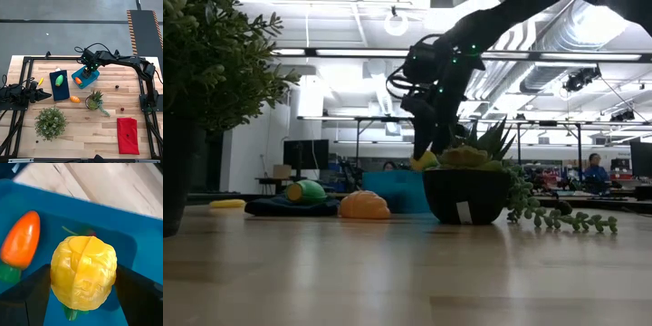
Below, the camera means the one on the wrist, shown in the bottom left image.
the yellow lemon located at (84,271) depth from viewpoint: 8.7 centimetres
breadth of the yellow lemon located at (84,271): 4.1 centimetres
